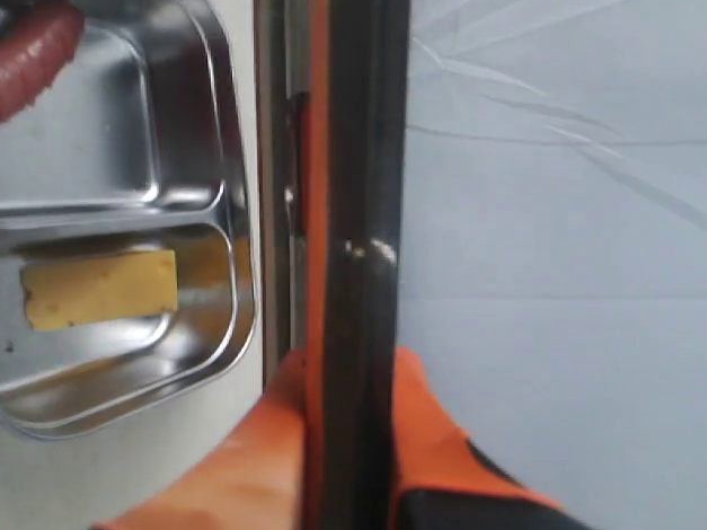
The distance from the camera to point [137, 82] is 13 in.
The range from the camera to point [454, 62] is 22 in.
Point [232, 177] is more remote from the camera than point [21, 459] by 2 in.
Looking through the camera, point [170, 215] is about 12 in away.
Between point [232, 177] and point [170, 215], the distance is 2 in.
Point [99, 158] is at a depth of 12 in.
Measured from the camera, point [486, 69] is 21 in away.
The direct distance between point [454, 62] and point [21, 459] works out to 19 in.
